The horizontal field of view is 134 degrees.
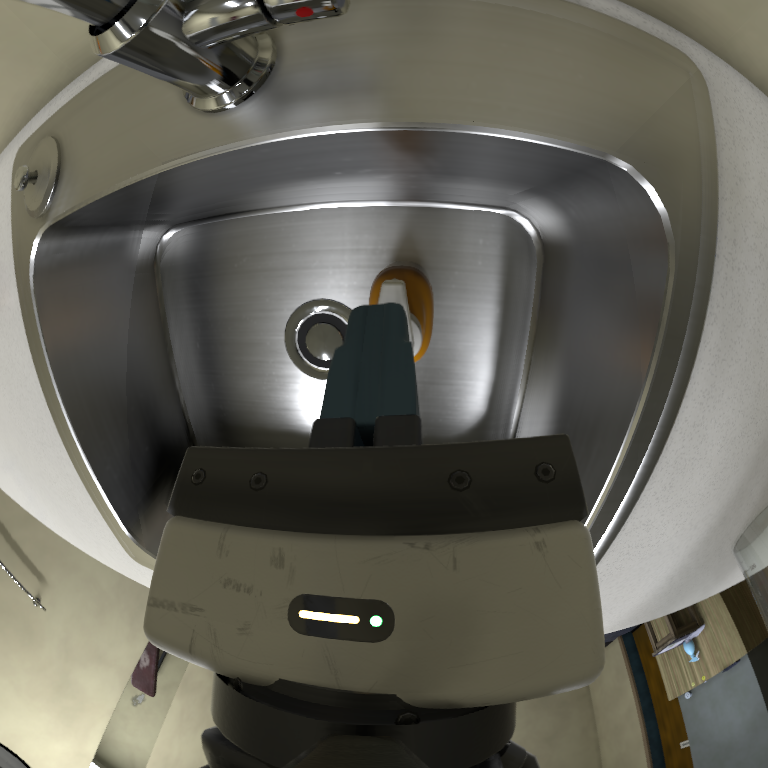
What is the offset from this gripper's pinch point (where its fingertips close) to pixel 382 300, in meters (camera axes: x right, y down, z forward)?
(-0.001, -0.022, 0.021)

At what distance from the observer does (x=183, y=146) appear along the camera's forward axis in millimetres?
116

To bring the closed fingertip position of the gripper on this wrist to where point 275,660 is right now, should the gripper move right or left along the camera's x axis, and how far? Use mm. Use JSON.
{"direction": "left", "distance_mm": 19}

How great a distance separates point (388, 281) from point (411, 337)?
0.029m

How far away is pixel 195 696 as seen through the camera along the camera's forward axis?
4.923 ft

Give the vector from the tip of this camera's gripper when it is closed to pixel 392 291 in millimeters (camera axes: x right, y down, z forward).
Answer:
(4, -26, 19)

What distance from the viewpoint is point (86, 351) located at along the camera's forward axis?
9.19 inches

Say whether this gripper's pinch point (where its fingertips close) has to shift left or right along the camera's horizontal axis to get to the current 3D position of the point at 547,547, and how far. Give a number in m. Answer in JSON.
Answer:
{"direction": "right", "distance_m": 0.029}

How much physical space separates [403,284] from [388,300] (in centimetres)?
1.0

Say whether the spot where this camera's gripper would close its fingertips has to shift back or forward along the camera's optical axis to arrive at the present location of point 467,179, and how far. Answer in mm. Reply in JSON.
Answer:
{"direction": "forward", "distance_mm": 57}

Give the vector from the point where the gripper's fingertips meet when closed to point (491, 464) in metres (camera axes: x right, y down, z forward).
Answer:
(0.022, 0.033, -0.068)

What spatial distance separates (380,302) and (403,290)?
0.041ft

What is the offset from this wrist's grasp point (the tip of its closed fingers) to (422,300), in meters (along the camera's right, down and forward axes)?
(0.027, -0.041, 0.091)

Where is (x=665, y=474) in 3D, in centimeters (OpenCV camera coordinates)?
(20.7, 6.7, 17.2)

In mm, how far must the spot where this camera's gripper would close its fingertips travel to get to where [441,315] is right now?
200

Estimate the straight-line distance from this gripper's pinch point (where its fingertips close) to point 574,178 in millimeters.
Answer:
151

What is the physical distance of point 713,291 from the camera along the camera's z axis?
11.7cm

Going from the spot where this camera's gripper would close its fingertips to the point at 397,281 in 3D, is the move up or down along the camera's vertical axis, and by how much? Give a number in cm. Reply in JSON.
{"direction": "up", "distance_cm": 3.2}

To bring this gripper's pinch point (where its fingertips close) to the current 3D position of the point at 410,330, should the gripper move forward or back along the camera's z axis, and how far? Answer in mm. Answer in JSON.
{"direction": "forward", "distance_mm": 27}

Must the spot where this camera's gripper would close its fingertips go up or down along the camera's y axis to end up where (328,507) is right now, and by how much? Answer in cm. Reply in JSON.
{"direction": "down", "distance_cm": 4.2}
